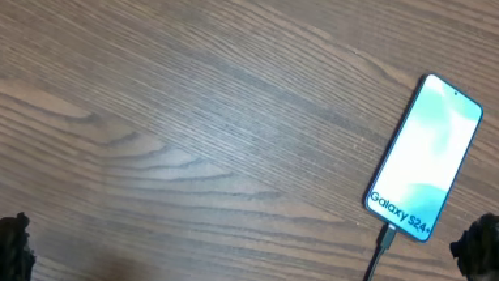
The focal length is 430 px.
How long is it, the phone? About 0.154m
